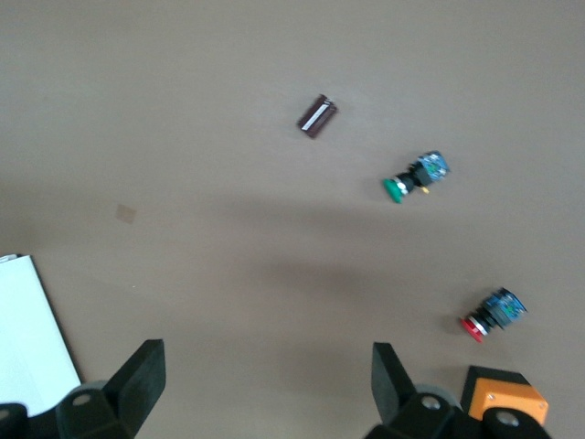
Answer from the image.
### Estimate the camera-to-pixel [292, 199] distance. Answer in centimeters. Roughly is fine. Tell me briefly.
Pixel [292, 199] sits about 50 centimetres away.

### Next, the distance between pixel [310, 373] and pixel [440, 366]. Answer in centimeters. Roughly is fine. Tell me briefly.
Roughly 20 centimetres.

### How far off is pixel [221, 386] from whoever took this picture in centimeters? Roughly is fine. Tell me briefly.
Somewhere near 57 centimetres.

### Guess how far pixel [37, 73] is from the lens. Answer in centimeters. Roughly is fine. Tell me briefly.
Looks like 51 centimetres.

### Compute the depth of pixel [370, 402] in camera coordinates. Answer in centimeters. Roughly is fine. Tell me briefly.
Estimated at 55 centimetres.

